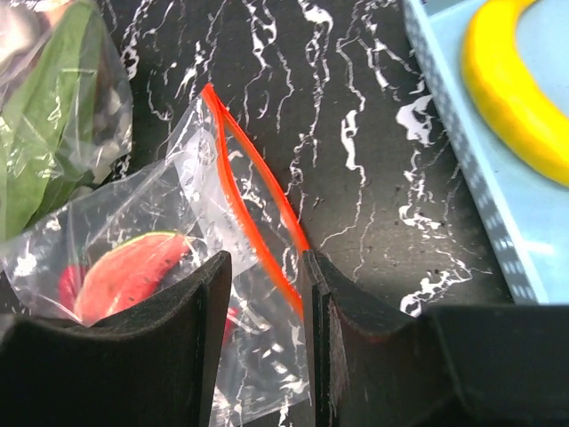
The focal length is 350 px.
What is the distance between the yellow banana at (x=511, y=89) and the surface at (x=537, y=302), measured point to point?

about 14.2 cm

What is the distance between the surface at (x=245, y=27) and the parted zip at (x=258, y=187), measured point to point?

about 16.7 cm

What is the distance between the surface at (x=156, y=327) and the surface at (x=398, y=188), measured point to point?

about 24.1 cm

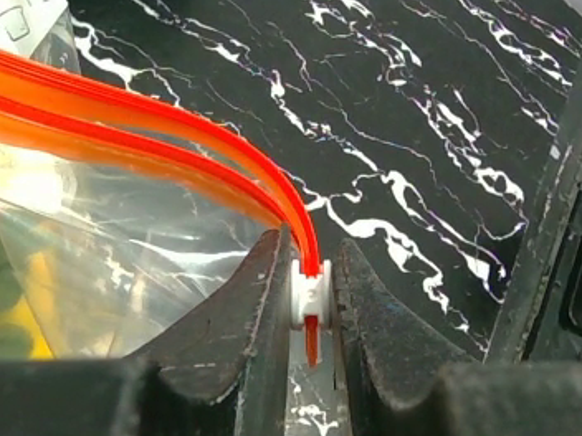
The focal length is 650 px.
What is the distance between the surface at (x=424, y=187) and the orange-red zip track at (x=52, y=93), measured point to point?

about 32.7 cm

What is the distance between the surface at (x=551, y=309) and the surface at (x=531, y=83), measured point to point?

about 20.4 cm

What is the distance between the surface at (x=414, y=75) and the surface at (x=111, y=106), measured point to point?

about 37.1 cm

